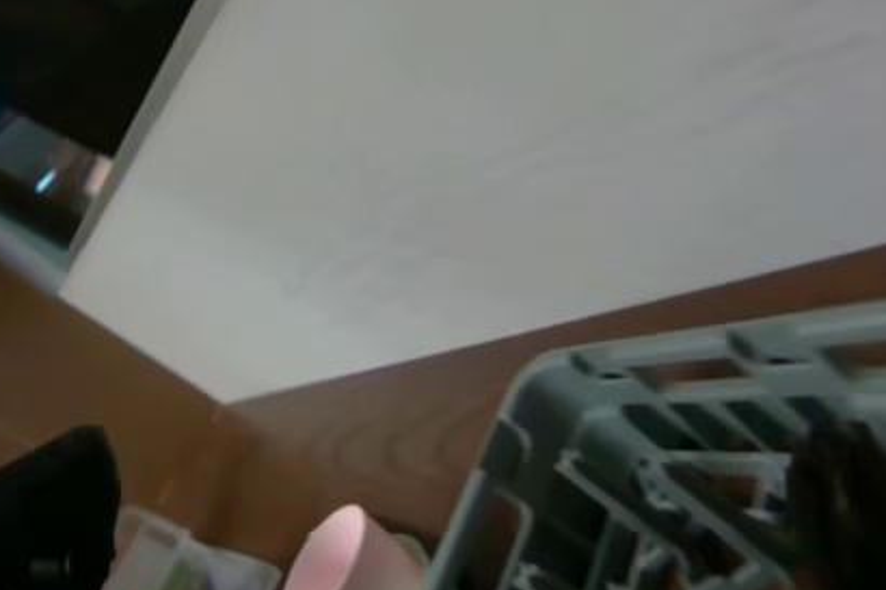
the pink cup horizontal side vs hand = left
the pink cup forward separation from the fingertips along the approach axis = 22 centimetres
